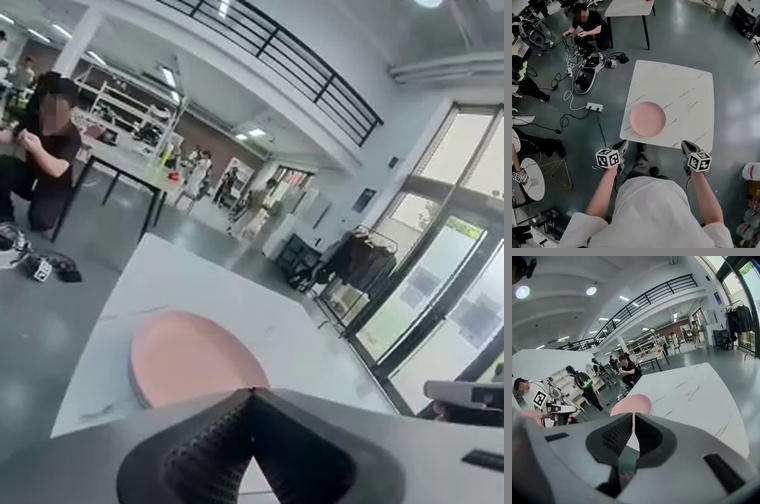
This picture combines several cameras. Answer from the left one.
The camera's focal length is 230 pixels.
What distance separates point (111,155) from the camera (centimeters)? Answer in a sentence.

Point (111,155) sits 157.6cm from the camera.

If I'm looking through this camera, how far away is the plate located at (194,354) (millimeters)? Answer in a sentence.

The range from the camera to the plate located at (194,354) is 392mm.

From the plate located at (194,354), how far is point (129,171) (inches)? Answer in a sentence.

Measured point to point, the plate located at (194,354) and point (129,171) are 59.7in apart.

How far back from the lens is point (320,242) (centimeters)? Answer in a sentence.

In this image, the depth of point (320,242) is roughly 441.8cm.

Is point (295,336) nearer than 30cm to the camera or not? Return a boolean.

false

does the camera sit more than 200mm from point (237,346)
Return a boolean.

true

